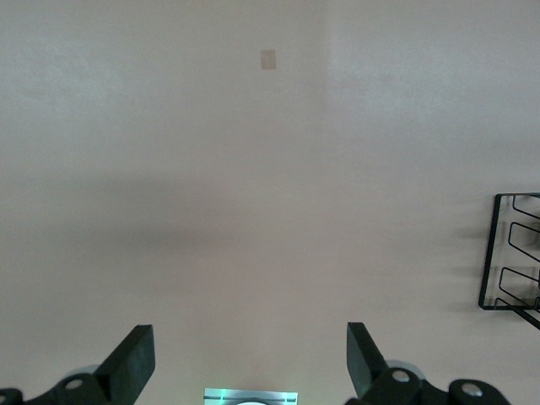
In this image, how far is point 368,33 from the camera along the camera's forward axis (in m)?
0.518

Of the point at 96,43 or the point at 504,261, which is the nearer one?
the point at 96,43

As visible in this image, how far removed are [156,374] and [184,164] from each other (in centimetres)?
43.4

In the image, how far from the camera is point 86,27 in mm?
514

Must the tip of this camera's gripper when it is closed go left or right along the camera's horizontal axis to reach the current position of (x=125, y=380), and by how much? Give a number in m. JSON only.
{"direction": "left", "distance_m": 0.045}

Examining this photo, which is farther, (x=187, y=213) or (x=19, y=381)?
(x=19, y=381)

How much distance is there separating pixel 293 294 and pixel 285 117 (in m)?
0.326

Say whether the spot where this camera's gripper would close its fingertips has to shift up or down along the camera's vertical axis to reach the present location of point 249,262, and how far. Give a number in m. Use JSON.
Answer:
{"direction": "down", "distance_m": 0.043}

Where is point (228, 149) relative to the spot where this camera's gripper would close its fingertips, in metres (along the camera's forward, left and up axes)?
(0.395, 0.066, 0.159)

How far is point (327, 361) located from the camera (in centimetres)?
65.4

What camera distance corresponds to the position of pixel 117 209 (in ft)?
1.912

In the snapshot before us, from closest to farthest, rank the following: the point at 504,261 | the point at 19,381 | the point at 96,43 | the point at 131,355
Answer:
the point at 131,355 → the point at 96,43 → the point at 504,261 → the point at 19,381

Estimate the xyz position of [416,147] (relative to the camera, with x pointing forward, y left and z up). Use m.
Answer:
(0.560, -0.247, 0.101)

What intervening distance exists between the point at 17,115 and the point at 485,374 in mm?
1002

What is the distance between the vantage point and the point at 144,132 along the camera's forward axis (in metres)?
0.552

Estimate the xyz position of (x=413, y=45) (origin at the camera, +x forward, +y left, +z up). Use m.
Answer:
(0.522, -0.227, 0.258)

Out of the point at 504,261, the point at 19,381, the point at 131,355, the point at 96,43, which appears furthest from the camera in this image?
the point at 19,381

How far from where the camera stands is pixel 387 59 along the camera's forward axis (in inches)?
20.74

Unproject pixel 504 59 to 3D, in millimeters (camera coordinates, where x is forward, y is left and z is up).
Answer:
(527, -378, 239)

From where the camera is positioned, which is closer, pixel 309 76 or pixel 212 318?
pixel 309 76

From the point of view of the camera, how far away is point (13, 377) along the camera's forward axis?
2.168ft

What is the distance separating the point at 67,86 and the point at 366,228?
0.564 m

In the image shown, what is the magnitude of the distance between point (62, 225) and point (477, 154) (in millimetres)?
747

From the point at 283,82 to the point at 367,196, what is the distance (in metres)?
0.243

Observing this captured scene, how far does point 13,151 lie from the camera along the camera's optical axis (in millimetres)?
558

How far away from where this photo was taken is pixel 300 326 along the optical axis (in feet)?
2.088

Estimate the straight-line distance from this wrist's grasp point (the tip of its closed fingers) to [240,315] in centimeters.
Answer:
49.2
